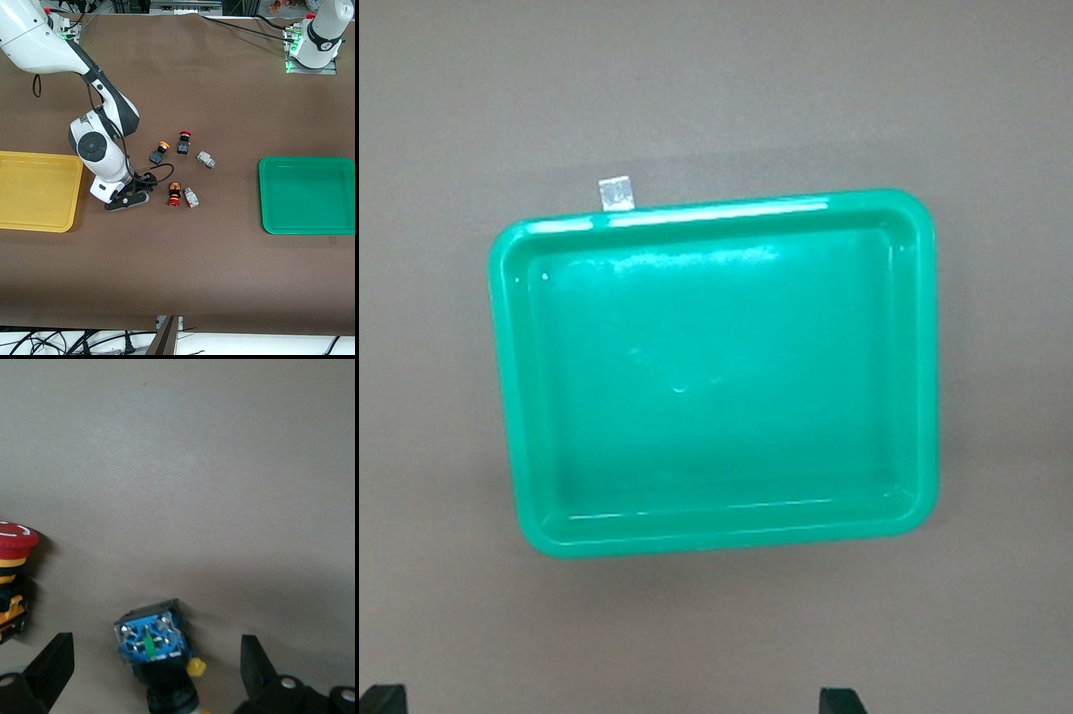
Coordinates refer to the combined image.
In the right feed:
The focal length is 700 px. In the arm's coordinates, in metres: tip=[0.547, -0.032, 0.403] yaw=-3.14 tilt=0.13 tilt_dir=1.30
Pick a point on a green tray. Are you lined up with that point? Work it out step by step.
Green tray: at (717, 369)
Spot straight below the gripper: (664, 411)
Gap right in the picture ≈ 0.043 m
Gap up in the picture ≈ 0.033 m
Picture right, in the arm's axes = (cos(yaw), sin(yaw)) = (cos(-3.14), sin(-3.14)) = (-1.000, -0.002)
Picture up, in the arm's axes = (-sin(yaw), cos(yaw)) = (0.002, -1.000)
Move = gap right · picture right + gap up · picture up = 0.043 · (-1.000, -0.002) + 0.033 · (0.002, -1.000) = (-0.043, -0.033) m
Target = tip + move = (0.547, -0.032) + (-0.043, -0.033) = (0.504, -0.065) m
Distance to move = √((-0.043)² + (-0.033)²) = 0.054 m
Lined up (within 0.02 m)? 0.054 ≥ 0.02, so no
